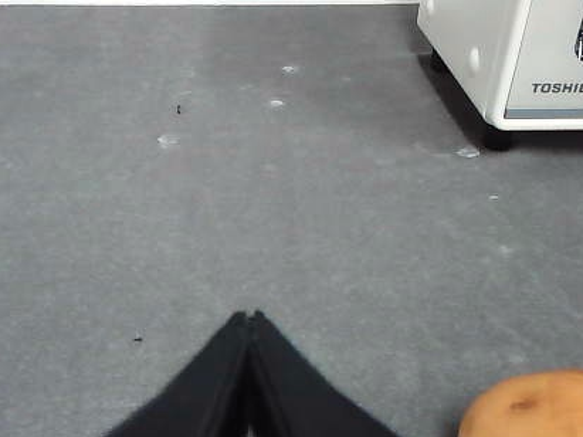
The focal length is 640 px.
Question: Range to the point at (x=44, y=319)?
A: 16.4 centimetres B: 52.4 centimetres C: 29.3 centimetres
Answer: C

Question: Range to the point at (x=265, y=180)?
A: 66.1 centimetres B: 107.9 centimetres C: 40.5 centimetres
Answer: C

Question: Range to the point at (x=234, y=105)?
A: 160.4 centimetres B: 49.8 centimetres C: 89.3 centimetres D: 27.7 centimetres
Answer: B

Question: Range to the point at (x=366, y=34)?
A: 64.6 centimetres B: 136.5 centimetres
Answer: A

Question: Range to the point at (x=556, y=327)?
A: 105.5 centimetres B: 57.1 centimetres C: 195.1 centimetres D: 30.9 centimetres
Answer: D

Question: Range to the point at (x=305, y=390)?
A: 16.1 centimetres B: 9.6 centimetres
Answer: B

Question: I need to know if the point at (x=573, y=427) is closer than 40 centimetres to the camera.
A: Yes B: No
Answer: A

